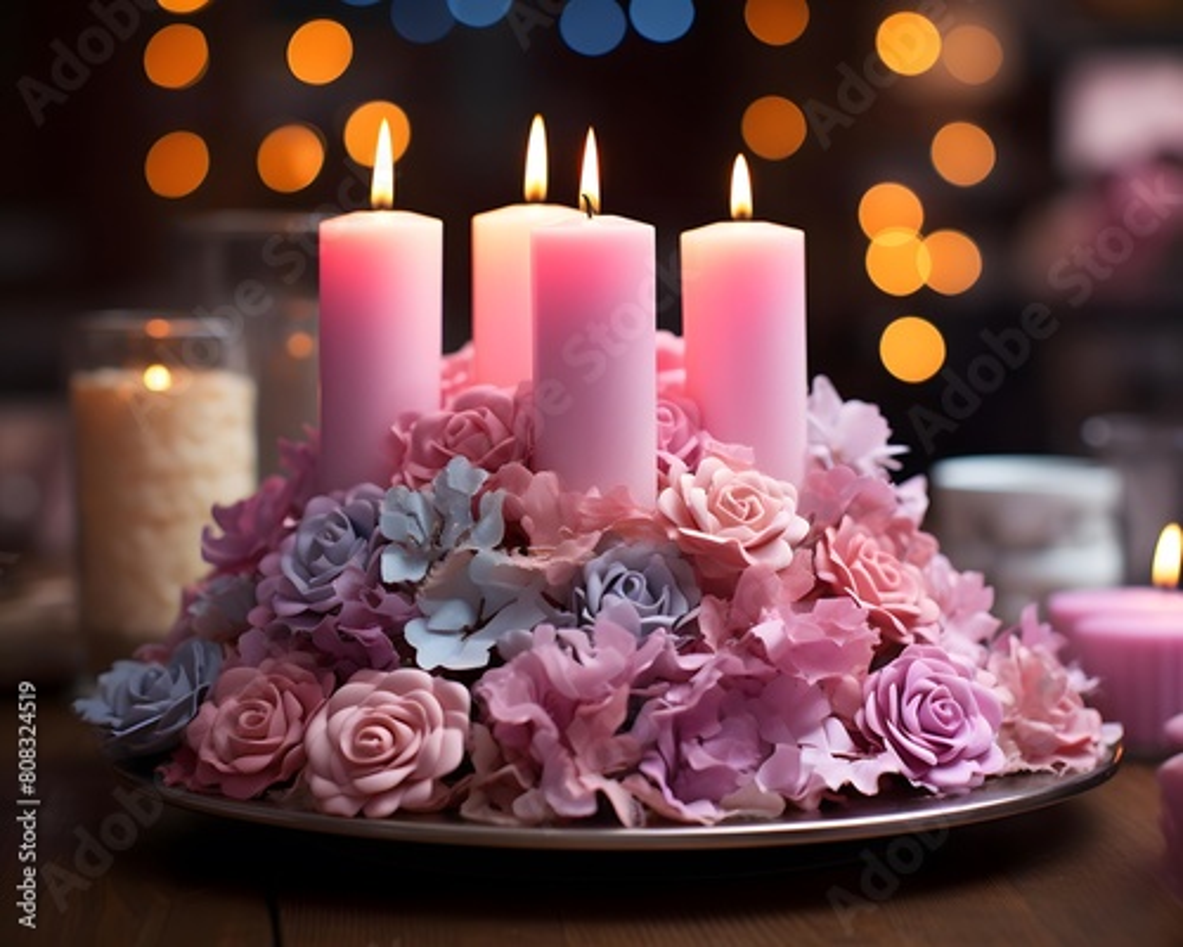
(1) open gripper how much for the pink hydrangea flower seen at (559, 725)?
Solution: About 69 mm, judging by the image.
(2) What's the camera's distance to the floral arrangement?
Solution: About 856 mm.
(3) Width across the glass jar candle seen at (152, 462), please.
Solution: Around 76 mm, I'd say.
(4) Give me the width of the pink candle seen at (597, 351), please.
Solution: The pink candle seen at (597, 351): about 39 mm.
